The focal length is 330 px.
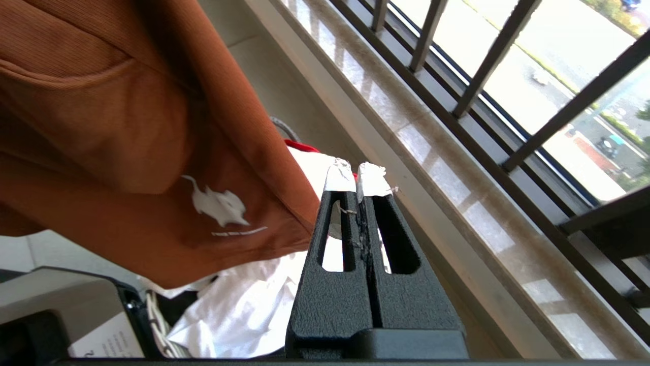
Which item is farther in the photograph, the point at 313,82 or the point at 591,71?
the point at 313,82

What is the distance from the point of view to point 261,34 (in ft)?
3.673

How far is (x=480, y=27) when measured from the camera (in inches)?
20.90

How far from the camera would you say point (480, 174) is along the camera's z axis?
23.09 inches

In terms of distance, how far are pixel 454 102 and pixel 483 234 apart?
0.787ft

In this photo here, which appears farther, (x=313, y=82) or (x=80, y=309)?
(x=313, y=82)

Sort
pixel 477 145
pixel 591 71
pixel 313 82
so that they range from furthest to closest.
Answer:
pixel 313 82 > pixel 477 145 > pixel 591 71

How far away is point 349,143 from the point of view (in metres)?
0.877

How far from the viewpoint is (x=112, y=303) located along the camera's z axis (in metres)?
0.548

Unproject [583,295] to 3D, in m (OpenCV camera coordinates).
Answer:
(0.402, 0.176, 0.510)

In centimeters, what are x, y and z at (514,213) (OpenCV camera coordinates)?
(32.2, 5.1, 56.1)

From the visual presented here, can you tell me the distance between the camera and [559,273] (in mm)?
526

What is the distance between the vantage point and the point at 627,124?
422 millimetres

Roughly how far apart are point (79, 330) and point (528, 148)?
0.763m

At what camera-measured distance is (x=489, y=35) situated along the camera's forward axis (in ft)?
1.731

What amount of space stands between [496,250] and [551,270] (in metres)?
0.087

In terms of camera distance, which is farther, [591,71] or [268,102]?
[268,102]

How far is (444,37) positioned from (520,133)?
22.1 centimetres

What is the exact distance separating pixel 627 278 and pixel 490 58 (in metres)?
0.380

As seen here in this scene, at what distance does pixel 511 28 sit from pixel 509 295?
17.00 inches

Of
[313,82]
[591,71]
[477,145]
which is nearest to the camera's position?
[591,71]

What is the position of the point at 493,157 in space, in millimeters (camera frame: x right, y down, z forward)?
(282, -45, 555)

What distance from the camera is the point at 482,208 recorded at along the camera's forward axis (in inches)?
22.41
